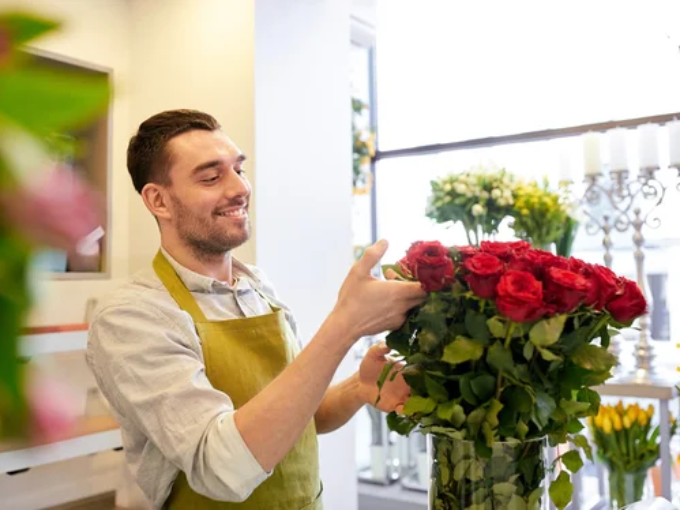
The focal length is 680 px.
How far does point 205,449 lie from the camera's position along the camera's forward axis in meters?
1.25

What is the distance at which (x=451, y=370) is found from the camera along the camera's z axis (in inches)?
39.2

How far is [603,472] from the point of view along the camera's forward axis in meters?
3.46

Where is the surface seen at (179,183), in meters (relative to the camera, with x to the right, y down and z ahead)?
(-0.38, -0.17, 1.63)

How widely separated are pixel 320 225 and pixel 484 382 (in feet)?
6.44

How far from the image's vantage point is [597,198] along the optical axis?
348cm

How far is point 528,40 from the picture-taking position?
4046 mm

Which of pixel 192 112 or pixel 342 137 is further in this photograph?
pixel 342 137

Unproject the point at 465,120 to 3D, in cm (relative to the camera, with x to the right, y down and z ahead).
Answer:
(79, -85, 432)

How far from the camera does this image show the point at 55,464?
253cm

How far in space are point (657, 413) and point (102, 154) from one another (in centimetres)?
298

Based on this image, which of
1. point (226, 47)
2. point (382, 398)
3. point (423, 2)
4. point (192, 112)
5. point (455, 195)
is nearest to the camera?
point (382, 398)

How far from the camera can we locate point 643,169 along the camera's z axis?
10.5 ft

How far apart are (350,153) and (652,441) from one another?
5.68ft

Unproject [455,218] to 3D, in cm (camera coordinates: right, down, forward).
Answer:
(57, -18, 337)

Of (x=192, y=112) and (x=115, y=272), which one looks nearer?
(x=192, y=112)

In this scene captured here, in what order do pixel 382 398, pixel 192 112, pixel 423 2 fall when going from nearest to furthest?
pixel 382 398 → pixel 192 112 → pixel 423 2

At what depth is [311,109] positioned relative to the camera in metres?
2.85

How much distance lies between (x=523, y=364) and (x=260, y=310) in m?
0.92

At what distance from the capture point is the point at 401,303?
1095 mm

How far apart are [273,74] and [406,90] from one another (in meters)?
2.11

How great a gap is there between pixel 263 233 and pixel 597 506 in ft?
6.24

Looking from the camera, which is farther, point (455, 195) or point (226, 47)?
point (455, 195)
